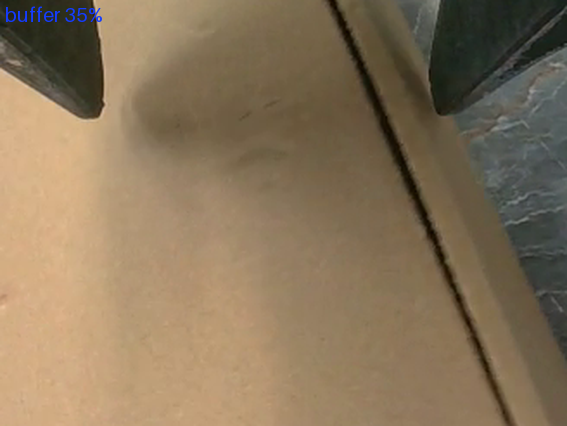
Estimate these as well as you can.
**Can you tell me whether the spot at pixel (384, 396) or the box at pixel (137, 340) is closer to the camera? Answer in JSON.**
{"estimate": "spot at pixel (384, 396)"}

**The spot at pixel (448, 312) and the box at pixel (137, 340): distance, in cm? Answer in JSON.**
{"estimate_cm": 6.6}

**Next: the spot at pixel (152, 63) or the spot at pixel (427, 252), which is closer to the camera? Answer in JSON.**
{"estimate": "spot at pixel (427, 252)"}

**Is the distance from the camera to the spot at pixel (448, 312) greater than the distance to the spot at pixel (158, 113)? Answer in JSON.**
{"estimate": false}

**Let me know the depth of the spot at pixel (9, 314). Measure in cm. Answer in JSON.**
{"estimate_cm": 16.2}

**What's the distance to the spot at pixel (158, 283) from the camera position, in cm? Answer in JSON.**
{"estimate_cm": 14.2}

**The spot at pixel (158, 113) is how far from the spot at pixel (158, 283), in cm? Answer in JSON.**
{"estimate_cm": 3.7}

